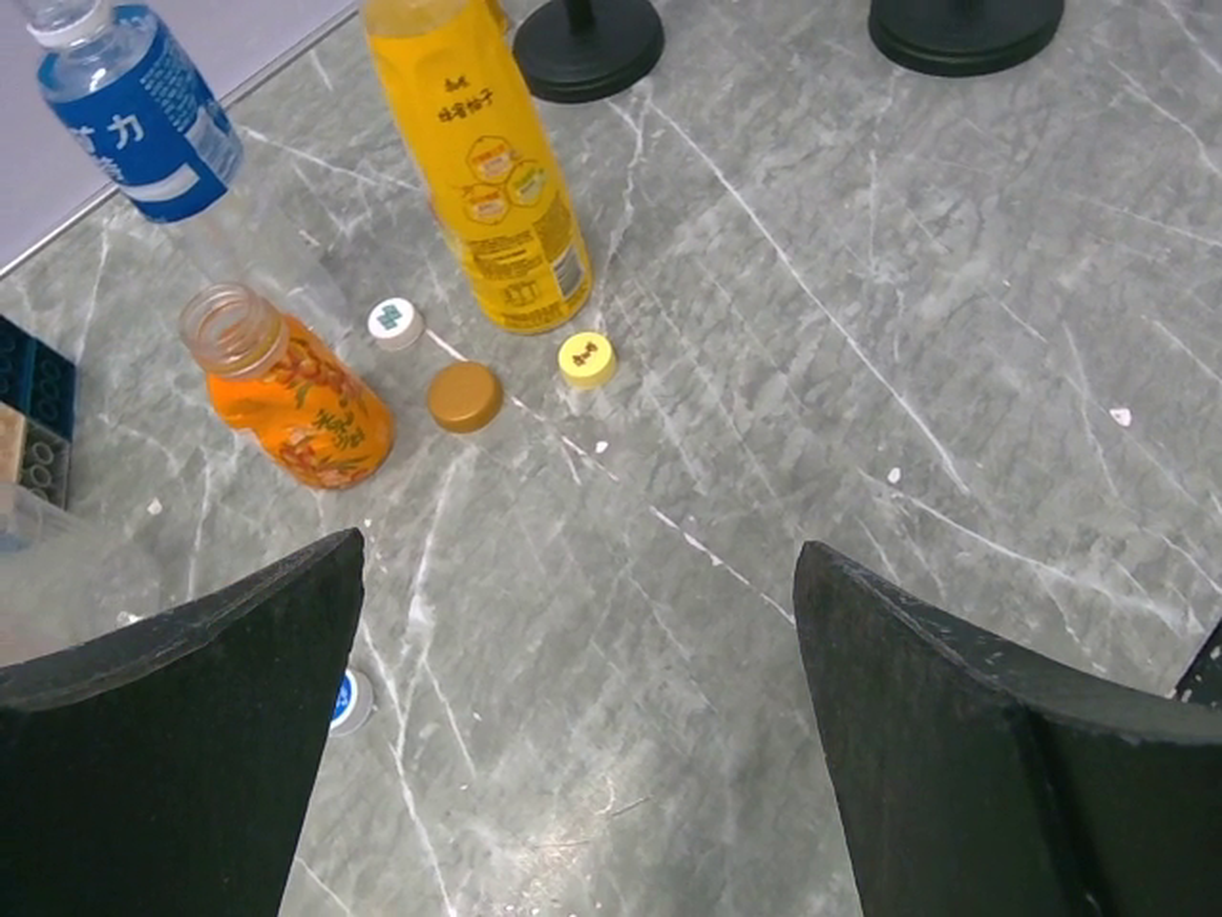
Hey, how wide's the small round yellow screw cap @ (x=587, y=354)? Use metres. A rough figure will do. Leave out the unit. 0.03
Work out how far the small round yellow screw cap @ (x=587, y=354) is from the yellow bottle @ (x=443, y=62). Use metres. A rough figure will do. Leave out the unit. 0.16
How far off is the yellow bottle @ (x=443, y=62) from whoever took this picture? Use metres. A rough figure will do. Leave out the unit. 0.29
